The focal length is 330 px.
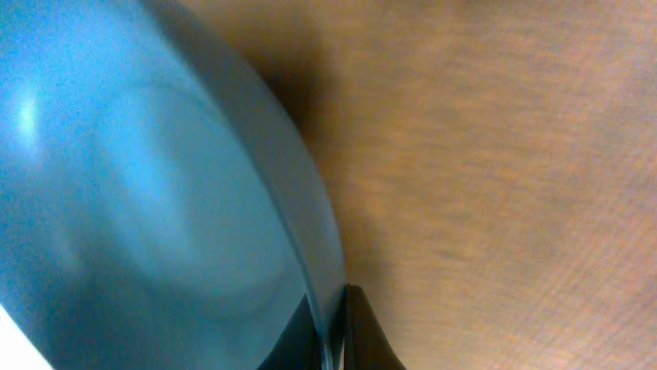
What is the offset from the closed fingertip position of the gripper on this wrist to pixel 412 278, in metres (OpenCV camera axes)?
(0.032, -0.001, 0.026)

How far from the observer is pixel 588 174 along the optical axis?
0.085 metres

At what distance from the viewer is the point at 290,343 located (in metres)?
0.065

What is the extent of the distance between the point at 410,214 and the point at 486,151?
0.104 feet

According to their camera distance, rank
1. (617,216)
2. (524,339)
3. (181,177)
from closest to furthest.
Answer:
(617,216) → (524,339) → (181,177)

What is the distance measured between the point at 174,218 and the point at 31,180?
0.231 ft

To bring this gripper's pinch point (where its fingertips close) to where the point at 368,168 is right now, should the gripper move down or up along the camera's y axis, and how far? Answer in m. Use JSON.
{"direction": "up", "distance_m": 0.040}

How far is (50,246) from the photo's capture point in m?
0.157

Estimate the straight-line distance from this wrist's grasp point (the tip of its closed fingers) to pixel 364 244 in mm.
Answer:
36

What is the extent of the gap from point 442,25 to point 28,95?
0.535 feet

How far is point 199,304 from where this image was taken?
6.11 inches

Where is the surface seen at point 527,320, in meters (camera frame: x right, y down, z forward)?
(0.064, 0.043, 0.105)

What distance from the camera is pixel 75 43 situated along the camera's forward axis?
0.404 ft

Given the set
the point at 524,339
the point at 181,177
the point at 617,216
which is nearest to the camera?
the point at 617,216

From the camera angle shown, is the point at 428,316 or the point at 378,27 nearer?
the point at 378,27

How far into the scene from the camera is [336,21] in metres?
0.105

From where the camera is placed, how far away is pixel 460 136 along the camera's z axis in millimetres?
98

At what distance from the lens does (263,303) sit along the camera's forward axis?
0.141 meters

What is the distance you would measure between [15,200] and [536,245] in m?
0.209

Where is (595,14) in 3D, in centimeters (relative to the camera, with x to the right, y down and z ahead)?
(6.2, -3.9, 7.6)

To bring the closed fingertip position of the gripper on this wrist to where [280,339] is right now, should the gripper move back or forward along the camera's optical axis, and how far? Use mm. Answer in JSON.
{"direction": "back", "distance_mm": 29}

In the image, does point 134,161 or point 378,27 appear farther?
point 134,161

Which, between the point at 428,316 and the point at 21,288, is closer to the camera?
the point at 428,316

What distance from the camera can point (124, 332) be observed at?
157mm

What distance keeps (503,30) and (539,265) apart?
0.067 m

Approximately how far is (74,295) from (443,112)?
183 millimetres

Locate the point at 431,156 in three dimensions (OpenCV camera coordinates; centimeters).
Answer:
(3.3, -0.8, 10.4)
